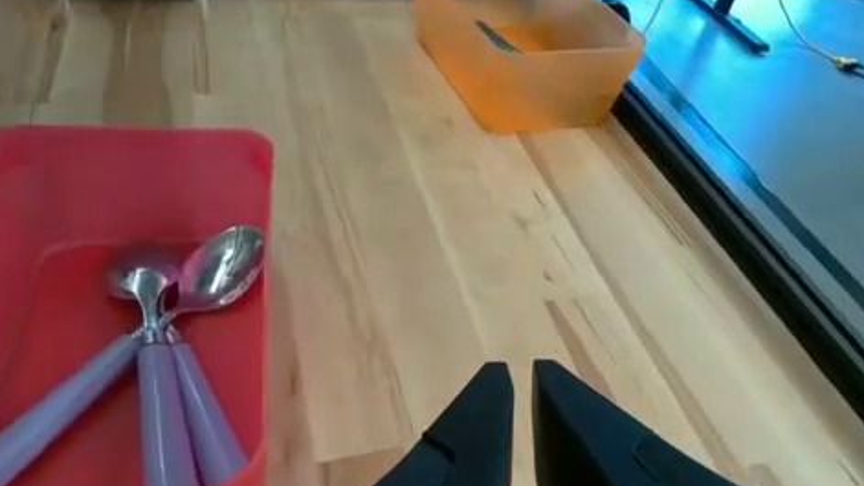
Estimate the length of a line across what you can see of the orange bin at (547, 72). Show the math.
True size ≈ 17.9 cm
Edges: (422, 43), (642, 43)
Size in the image = 642 − 422 = 220 px
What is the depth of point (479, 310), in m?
0.324
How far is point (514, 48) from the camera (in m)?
0.520
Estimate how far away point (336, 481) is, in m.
0.247
